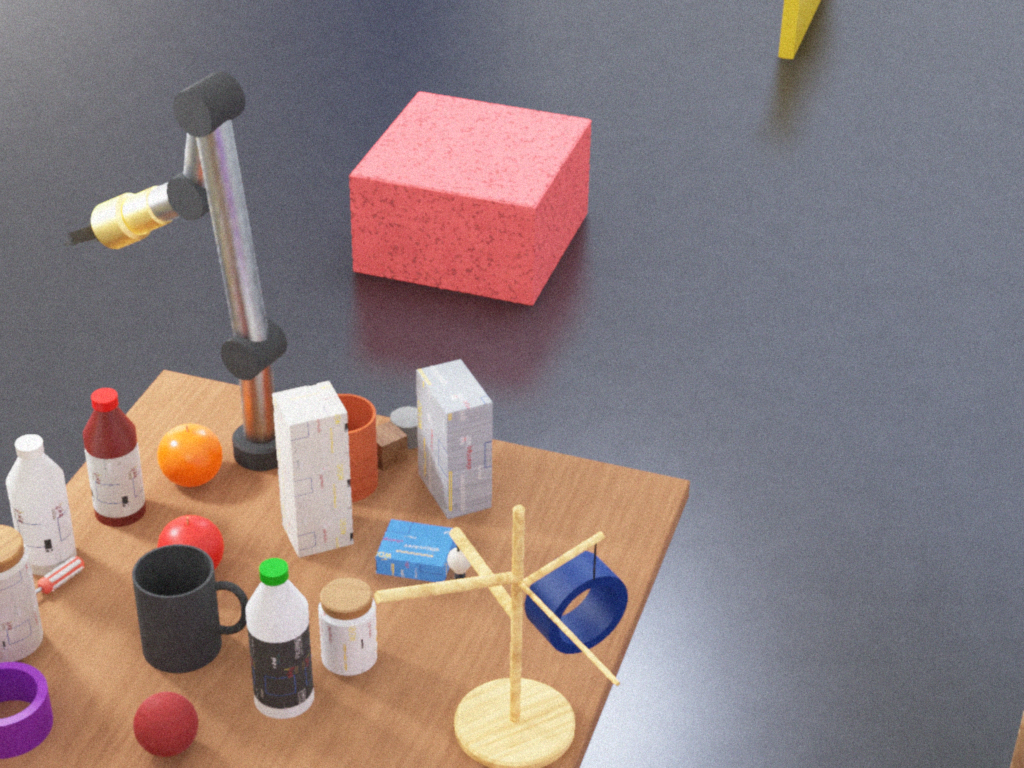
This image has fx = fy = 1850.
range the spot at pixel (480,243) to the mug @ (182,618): 6 feet
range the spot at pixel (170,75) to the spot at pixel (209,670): 10 feet
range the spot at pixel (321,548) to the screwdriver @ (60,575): 1 foot
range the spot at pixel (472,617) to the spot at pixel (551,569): 1 foot
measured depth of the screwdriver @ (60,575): 7 feet
